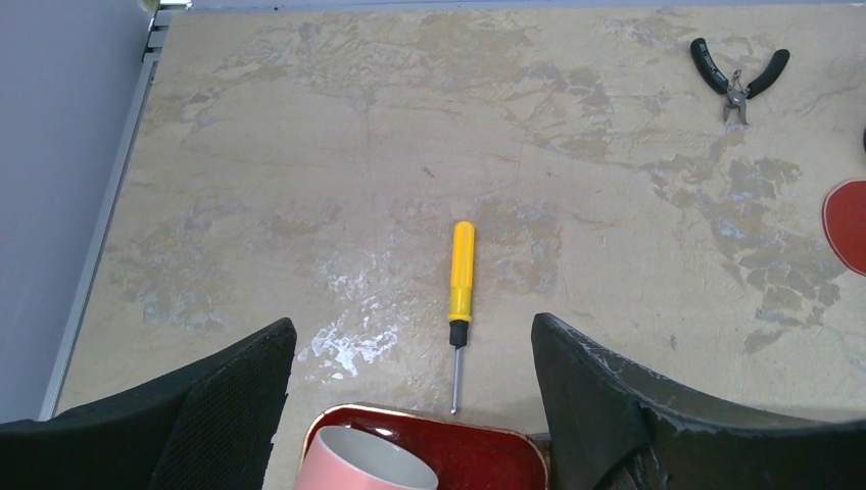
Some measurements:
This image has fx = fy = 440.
Q1. Do you disagree or agree: the gripper isn't to the left of the black handle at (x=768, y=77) in the wrist camera image.
A1. disagree

Q2. With pixel x growing to the right, is the gripper's x-coordinate smaller or larger than the black handle's in the camera image?
A2. smaller

